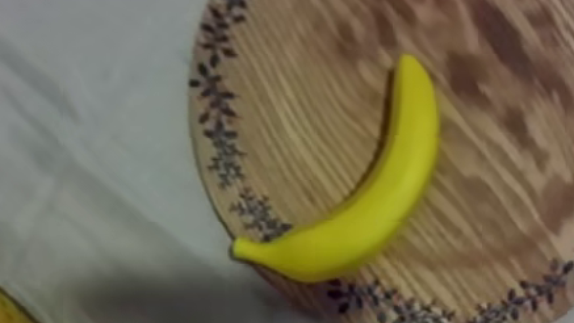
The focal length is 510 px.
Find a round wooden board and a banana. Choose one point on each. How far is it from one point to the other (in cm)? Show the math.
Round wooden board: at (526, 37), depth ≈ 28.9 cm
Banana: at (330, 246), depth ≈ 30.3 cm
Difference across the image ≈ 19.5 cm
Depth difference = 30.3 − 28.9 = 1.4 cm
Straight-line distance = √(difference across the image² + depth difference²) = √(19.5² + 1.4²) = 19.6 cm
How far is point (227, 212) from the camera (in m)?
0.331
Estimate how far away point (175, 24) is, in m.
0.339
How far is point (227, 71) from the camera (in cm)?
32.9
